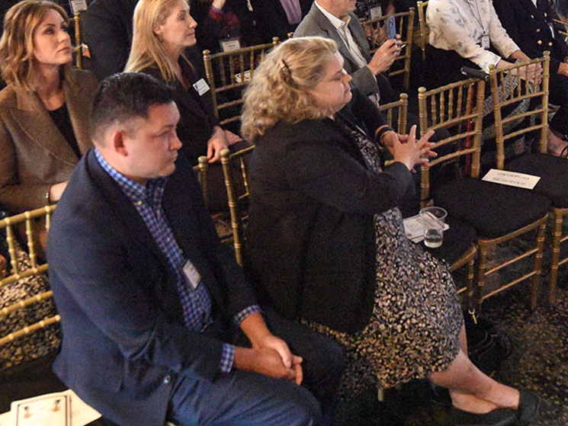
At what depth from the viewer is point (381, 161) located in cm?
297

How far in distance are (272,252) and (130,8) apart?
1.86 metres

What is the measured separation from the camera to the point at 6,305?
241cm

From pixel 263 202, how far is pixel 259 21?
2135 millimetres

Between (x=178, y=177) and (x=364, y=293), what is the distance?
0.67 metres

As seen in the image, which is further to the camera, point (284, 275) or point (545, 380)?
point (545, 380)

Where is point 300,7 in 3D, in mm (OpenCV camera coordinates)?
(98, -1189, 4717)

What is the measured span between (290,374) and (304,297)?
1.05ft

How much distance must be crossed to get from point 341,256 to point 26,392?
0.94 m

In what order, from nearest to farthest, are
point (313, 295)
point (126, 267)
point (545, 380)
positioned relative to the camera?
1. point (126, 267)
2. point (313, 295)
3. point (545, 380)

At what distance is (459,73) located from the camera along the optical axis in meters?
4.39

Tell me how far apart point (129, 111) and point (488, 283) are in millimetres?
2110

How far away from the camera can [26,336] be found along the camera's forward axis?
2499mm

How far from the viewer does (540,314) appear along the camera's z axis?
344 centimetres

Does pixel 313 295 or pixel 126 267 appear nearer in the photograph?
pixel 126 267

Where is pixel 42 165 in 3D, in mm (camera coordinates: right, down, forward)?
(-842, -174, 3015)

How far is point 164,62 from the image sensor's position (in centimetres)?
330

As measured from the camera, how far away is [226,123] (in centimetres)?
401

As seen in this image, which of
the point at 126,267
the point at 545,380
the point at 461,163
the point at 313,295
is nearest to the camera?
the point at 126,267

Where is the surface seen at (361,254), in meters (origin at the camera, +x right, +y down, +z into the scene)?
(0.24, 0.12, 2.52)

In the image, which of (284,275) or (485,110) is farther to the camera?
(485,110)

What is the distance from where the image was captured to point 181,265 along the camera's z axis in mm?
2327

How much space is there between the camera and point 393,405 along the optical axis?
116 inches
